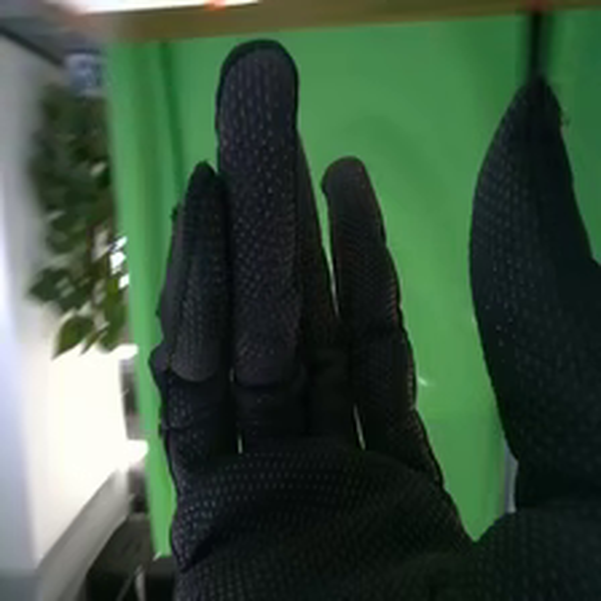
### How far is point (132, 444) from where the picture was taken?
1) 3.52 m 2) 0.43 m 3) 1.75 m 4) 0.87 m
1

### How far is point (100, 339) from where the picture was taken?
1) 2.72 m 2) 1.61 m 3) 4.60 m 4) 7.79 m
1

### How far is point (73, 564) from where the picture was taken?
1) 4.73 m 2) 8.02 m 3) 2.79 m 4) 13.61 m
3

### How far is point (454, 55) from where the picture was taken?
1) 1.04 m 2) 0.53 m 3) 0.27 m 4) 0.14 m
1

